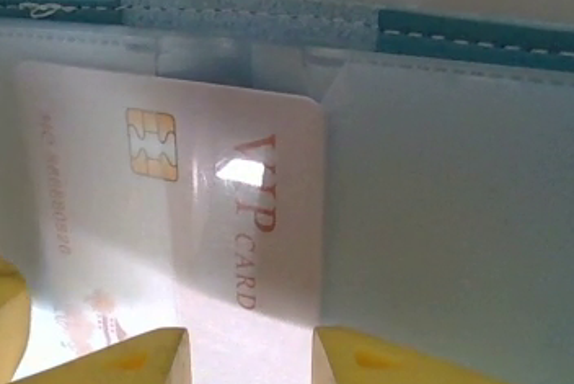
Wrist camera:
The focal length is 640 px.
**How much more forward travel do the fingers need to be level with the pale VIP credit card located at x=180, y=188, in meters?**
approx. 0.02 meters

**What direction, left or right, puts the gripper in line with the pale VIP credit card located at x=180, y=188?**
left

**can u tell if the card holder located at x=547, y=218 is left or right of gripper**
right

